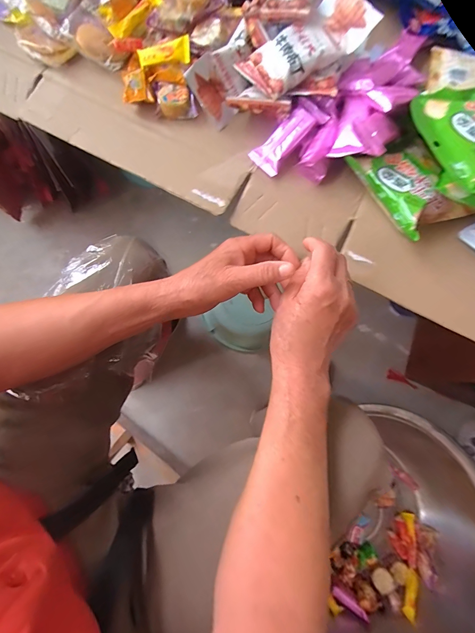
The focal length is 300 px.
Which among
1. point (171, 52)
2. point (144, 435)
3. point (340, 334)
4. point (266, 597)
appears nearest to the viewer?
point (266, 597)

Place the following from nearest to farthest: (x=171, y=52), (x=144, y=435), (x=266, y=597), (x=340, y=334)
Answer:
(x=266, y=597)
(x=340, y=334)
(x=171, y=52)
(x=144, y=435)

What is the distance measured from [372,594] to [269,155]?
862mm

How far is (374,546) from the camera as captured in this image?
2.488 ft

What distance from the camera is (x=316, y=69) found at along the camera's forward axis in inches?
12.78

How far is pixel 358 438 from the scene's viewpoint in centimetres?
31.2

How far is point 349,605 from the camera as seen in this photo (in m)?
0.690

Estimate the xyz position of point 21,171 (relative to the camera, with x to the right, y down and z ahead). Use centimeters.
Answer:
(-50.1, -33.4, 62.5)

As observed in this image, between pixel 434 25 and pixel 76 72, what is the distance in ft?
1.738

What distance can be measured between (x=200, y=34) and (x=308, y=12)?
0.139 metres

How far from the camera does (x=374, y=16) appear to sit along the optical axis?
0.979 feet

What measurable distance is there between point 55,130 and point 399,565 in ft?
3.389

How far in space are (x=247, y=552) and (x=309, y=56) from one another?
47.9 cm

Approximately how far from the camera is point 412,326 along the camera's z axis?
87.0 cm

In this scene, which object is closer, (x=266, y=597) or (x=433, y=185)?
(x=266, y=597)

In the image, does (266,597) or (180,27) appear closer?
(266,597)

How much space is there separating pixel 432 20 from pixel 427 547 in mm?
982

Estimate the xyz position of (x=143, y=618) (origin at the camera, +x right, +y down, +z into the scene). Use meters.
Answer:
(-0.088, 0.269, 0.306)

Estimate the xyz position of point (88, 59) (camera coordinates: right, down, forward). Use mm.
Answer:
(-210, -362, 368)

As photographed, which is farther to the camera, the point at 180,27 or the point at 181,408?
the point at 181,408

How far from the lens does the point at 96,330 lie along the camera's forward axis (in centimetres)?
29.2

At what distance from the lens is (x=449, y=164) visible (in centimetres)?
32.0

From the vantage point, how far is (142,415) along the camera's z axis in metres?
0.761
